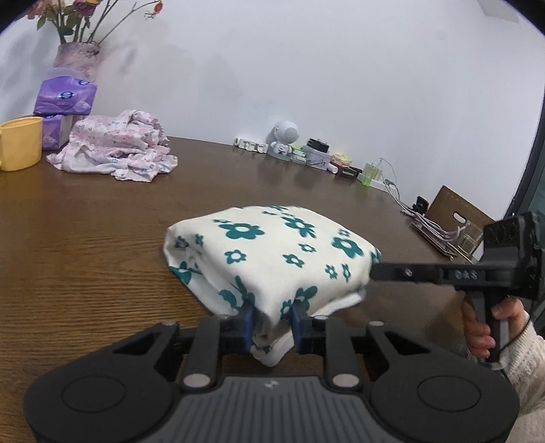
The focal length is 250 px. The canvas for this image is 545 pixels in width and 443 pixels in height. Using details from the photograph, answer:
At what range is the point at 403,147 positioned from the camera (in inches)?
45.03

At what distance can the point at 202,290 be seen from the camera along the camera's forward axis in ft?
0.601

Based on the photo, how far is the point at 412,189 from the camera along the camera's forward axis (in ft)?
4.581

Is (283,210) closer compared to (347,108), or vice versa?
(283,210)

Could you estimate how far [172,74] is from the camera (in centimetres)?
55.1

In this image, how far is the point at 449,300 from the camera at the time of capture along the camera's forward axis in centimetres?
35.3

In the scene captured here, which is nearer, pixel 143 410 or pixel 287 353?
pixel 143 410

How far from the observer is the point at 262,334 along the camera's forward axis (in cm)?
14.4

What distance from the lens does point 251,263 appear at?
6.14 inches

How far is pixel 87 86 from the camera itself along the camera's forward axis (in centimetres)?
32.7

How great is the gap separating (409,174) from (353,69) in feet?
2.531

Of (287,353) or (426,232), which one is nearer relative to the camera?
(287,353)

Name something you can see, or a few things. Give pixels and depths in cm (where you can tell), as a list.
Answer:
- crumpled pink garment (115, 153): 33.1 cm
- yellow mug (18, 143)
- brown wooden table (85, 259): 17.9 cm

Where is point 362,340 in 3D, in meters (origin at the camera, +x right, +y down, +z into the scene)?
(0.035, 0.036, 0.089)

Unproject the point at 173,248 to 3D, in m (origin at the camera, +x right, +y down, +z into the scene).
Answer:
(-0.082, 0.002, 0.201)

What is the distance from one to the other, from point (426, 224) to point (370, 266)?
0.678m

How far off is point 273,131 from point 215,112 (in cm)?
22.1

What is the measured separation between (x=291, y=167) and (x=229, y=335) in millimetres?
714
